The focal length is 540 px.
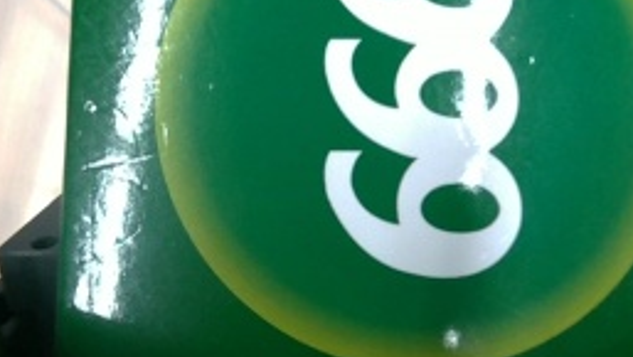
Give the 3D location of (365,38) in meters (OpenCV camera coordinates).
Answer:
(0.006, -0.018, 0.068)

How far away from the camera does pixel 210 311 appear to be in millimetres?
65

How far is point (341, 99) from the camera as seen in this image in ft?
0.22

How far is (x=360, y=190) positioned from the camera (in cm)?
6.6

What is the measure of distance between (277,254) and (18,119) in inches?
7.75

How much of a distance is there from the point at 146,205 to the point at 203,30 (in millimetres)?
23

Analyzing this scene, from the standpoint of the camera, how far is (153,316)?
0.215ft

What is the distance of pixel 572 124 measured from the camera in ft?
0.21

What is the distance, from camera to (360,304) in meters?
0.06

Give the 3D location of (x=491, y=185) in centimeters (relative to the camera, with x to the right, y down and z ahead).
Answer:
(2.2, 0.1, 6.5)

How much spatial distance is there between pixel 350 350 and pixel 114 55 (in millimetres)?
47

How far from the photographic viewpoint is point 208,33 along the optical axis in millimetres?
69

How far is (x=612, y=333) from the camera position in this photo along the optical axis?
62mm

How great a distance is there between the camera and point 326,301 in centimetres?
6.4

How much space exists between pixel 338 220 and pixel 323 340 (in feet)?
0.05

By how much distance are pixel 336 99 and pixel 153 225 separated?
2.7cm

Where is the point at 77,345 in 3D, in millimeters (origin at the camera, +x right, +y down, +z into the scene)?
(-29, 20, 66)
